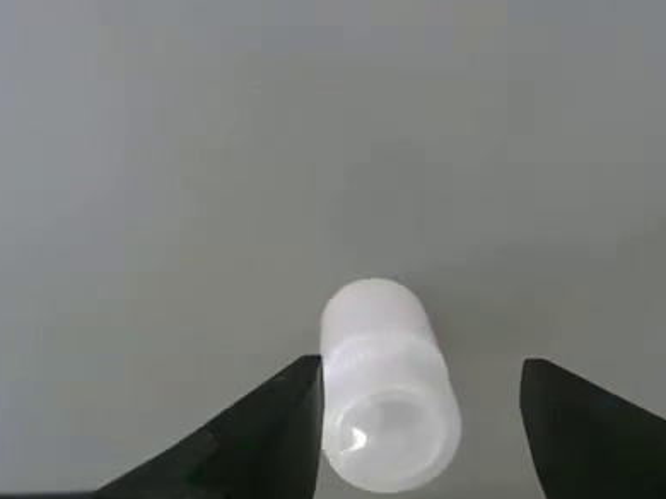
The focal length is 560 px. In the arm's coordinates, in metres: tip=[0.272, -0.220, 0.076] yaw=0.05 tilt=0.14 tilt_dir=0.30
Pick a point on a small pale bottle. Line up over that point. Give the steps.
Small pale bottle: at (379, 390)
Where the gripper would land: (402, 329)
Gap right in the image ≈ -0.008 m
Gap up in the image ≈ -0.008 m
Image right, in the arm's axes = (cos(yaw), sin(yaw)) = (cos(0.05), sin(0.05)) = (0.999, 0.050)
Image up, in the arm's axes = (-sin(yaw), cos(yaw)) = (-0.050, 0.999)
Move = gap right * image right + gap up * image up = -0.008 * (0.999, 0.050) + (-0.008) * (-0.050, 0.999) = (-0.008, -0.008) m
New position = tip + move = (0.272, -0.220) + (-0.008, -0.008) = (0.264, -0.228) m
Distance to move = sqrt((-0.008)^2 + (-0.008)^2) = 0.011 m
Lined up before moving (within 0.02 m)? 0.011 < 0.02, so yes
